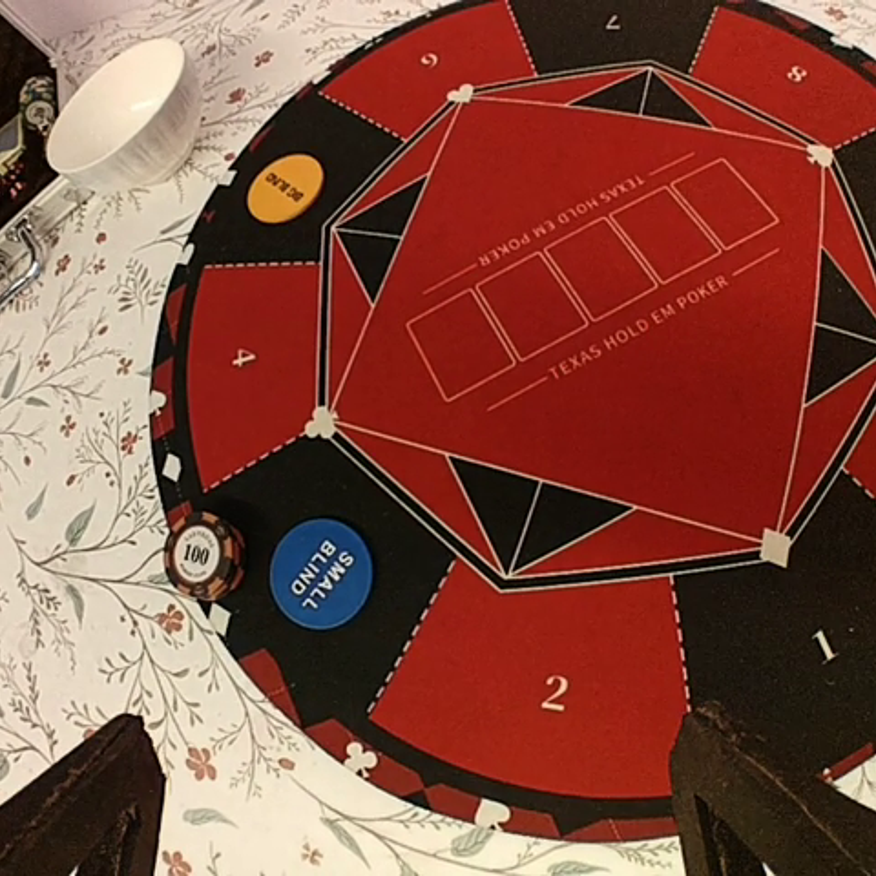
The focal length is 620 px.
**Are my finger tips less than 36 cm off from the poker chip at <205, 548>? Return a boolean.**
true

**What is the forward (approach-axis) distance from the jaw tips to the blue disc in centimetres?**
15.4

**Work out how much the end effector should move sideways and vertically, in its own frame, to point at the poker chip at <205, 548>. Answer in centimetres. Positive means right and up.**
(-9.3, -7.5)

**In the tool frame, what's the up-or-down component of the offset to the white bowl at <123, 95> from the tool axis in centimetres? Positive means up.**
+15.0

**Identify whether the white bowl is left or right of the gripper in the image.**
left

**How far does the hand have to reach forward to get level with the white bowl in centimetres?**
37.2

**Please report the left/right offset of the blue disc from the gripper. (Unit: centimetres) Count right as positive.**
-3.8

